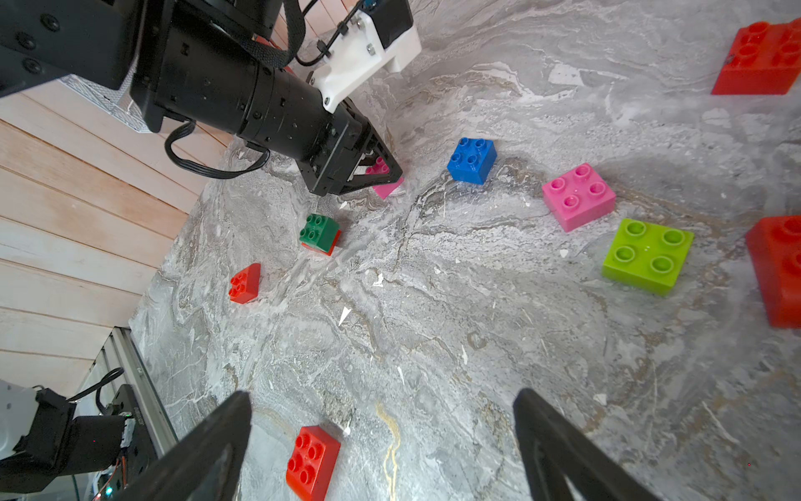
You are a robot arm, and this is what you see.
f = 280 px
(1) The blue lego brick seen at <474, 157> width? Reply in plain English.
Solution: Approximately 39 millimeters.
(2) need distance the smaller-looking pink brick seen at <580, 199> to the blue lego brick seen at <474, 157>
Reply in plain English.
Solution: Looks like 91 millimeters.
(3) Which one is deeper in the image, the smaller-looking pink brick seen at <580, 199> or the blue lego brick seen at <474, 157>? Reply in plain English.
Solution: The blue lego brick is deeper.
